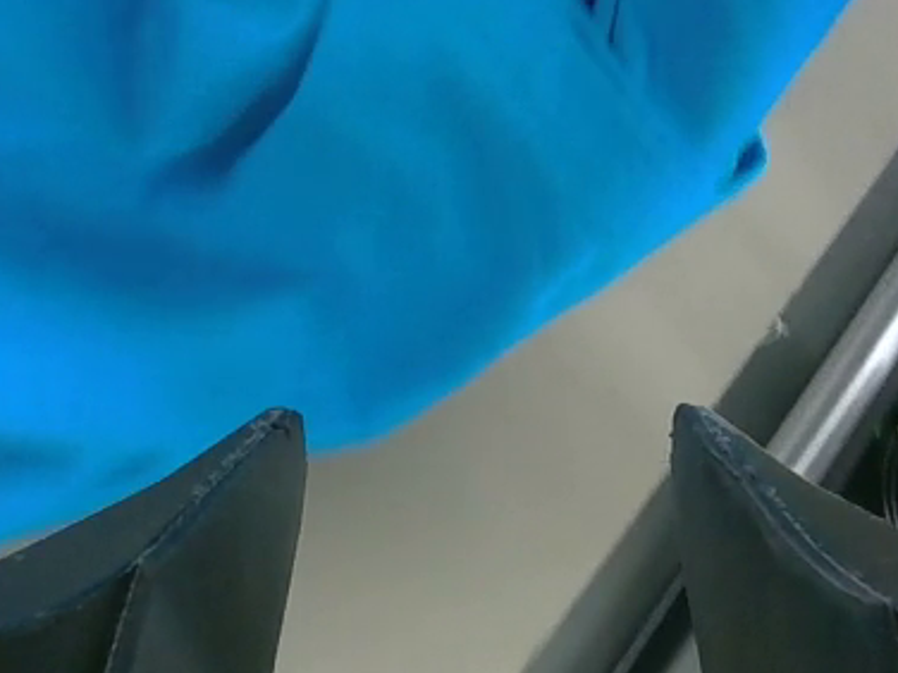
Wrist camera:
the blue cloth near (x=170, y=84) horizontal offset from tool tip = 7.2 cm to the left
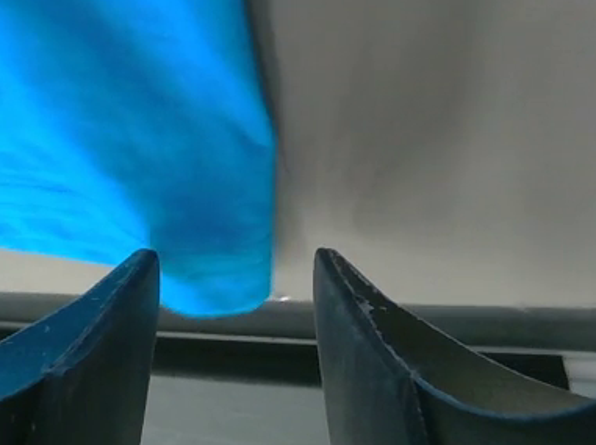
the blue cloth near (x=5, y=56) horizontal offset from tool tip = 5.3 cm to the left
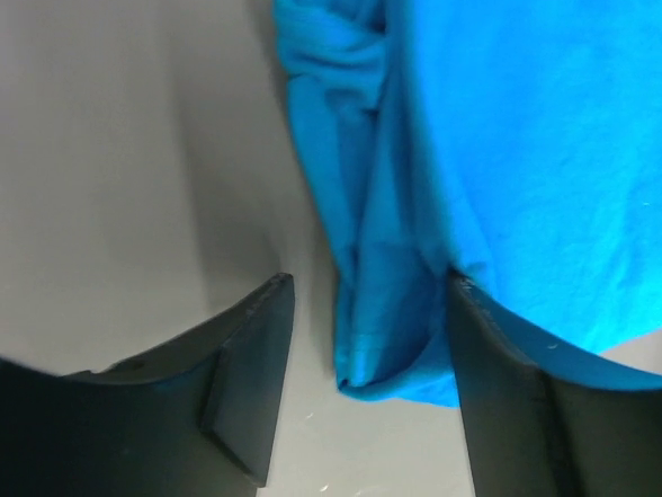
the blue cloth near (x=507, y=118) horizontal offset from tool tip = 4.3 cm to the right
